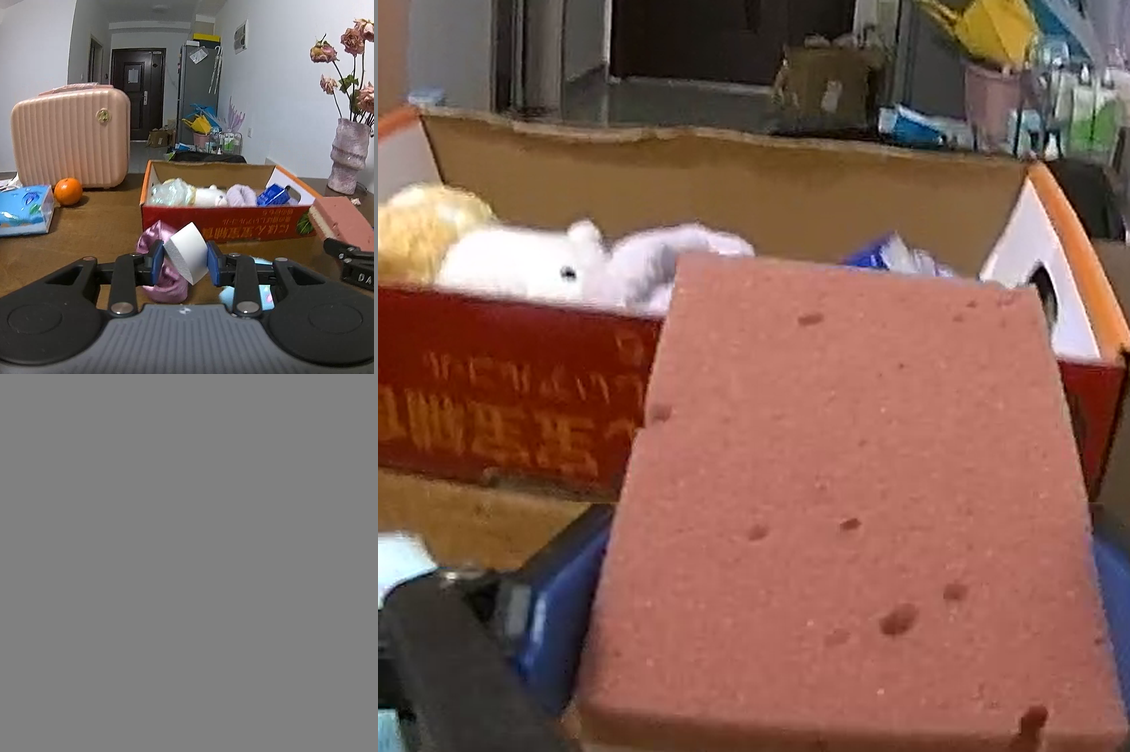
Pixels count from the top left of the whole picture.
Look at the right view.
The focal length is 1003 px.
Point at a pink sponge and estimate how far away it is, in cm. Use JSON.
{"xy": [848, 515], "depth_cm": 12.8}
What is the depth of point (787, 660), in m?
0.109
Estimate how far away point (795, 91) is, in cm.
422.8
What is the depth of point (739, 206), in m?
0.494
